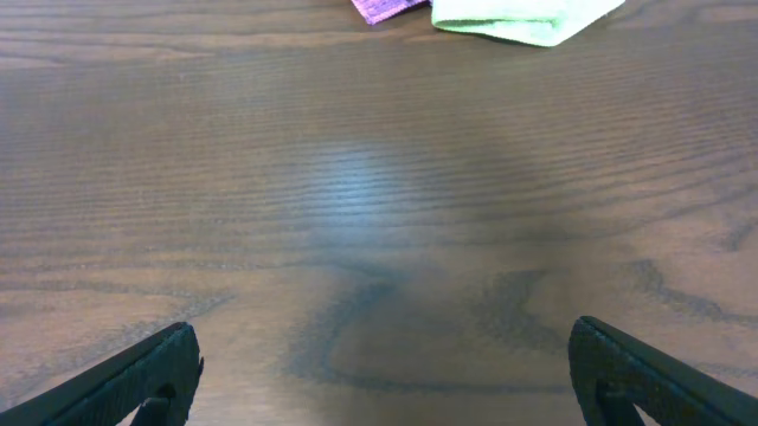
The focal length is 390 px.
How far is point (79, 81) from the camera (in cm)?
26.2
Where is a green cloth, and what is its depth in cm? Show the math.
Position in the image: (538, 23)
Edge pixels: (432, 23), (589, 23)
Apparent span = 589 - 432 = 157 px
Real span ≈ 11.4 cm
Distance = focal length * real span / apparent span = 390 * 11.4 / 157 = 28.3 cm
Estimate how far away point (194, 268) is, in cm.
19.7
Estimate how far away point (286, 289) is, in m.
0.191
